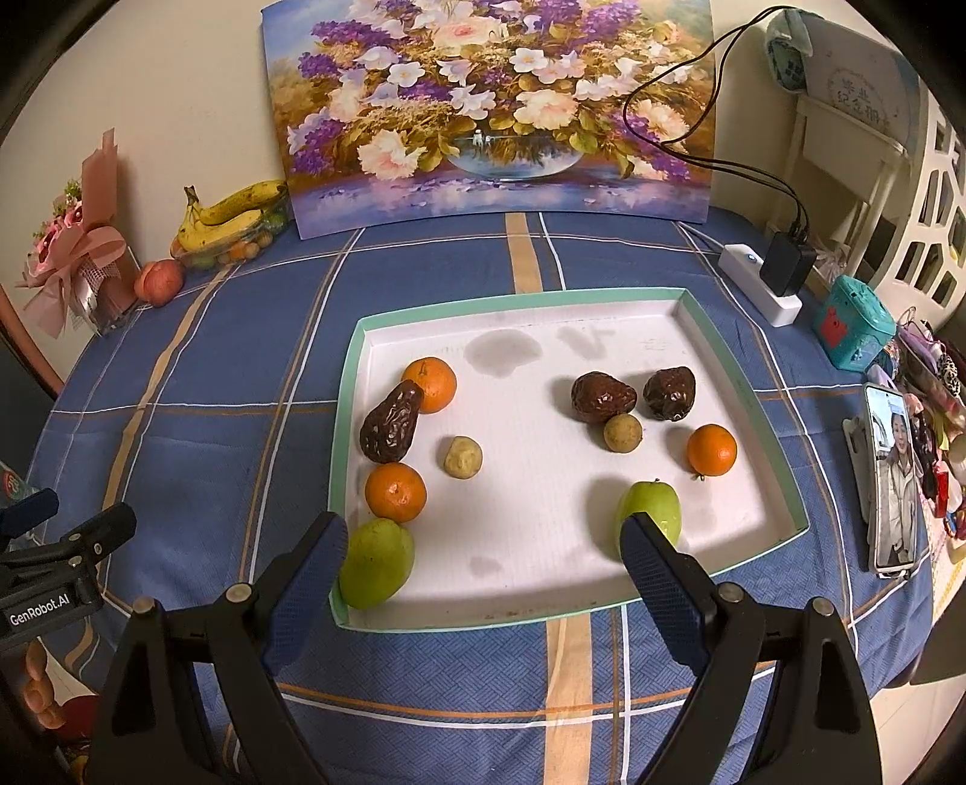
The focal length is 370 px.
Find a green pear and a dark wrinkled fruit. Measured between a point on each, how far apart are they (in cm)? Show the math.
Green pear: at (380, 557), depth ≈ 17.3 cm
Dark wrinkled fruit: at (387, 429), depth ≈ 21.6 cm
Offset across the image ≈ 6.4 cm
Depth offset = 21.6 − 17.3 = 4.3 cm
Total distance = √(offset across the image² + depth offset²) = √(6.4² + 4.3²) = 7.7 cm
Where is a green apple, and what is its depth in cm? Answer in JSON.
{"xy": [655, 497], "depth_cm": 17.5}
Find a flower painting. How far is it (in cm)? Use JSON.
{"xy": [407, 110], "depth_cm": 32.6}
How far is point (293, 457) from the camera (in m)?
0.245
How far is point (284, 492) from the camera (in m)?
0.230
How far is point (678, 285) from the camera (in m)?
0.326
